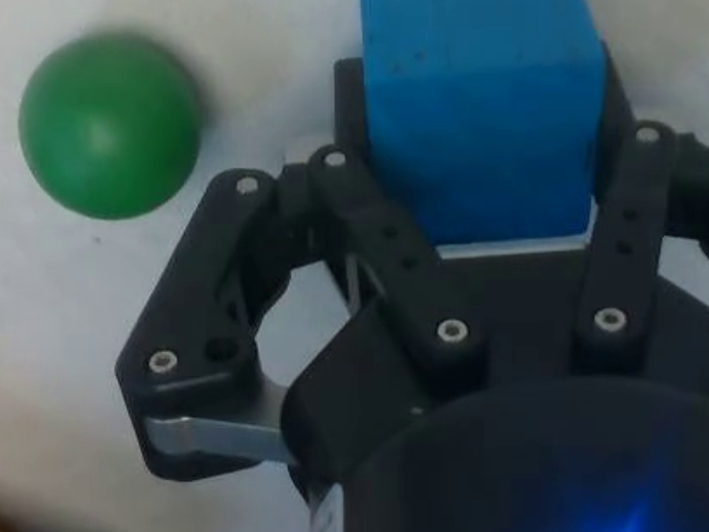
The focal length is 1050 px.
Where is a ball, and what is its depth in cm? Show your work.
Pixel: (110, 123)
Edges: (91, 217), (129, 34)
Size in pixels = sqrt((129 - 91)**2 + (217 - 34)**2) = 187 px
Real size ~ 4.4 cm
Depth = focal length * real size / size in pixels = 1050 * 4.4 / 187 = 24.7 cm
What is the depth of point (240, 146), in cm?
28.8
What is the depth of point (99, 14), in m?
0.260
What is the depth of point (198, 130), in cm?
25.8
